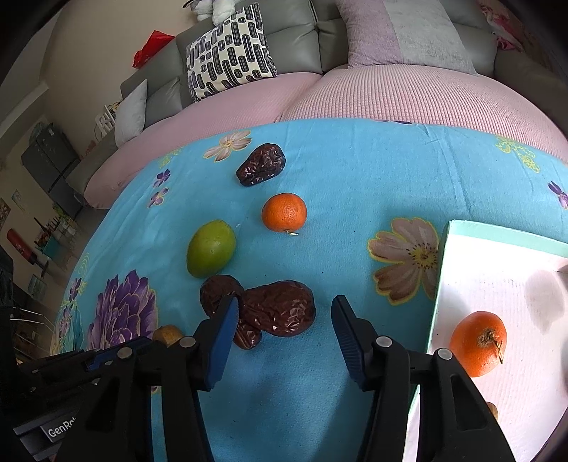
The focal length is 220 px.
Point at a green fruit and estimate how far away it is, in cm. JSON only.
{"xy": [212, 246], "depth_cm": 16.7}
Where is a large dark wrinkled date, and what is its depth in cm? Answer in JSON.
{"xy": [265, 162], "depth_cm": 21.0}
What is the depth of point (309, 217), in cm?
18.3
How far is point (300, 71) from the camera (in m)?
0.651
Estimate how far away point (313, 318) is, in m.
0.127
